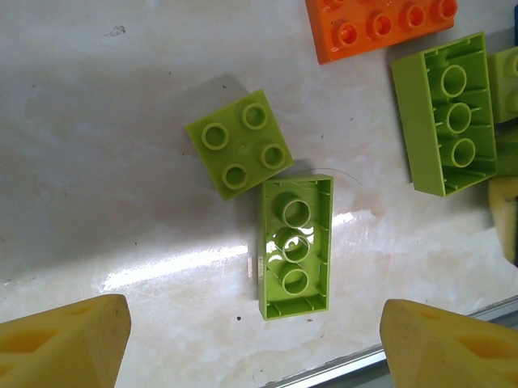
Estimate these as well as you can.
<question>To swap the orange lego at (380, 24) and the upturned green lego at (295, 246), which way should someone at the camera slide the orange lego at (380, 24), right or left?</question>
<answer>left</answer>
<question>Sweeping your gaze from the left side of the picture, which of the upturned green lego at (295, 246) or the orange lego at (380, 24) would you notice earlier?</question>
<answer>the upturned green lego</answer>
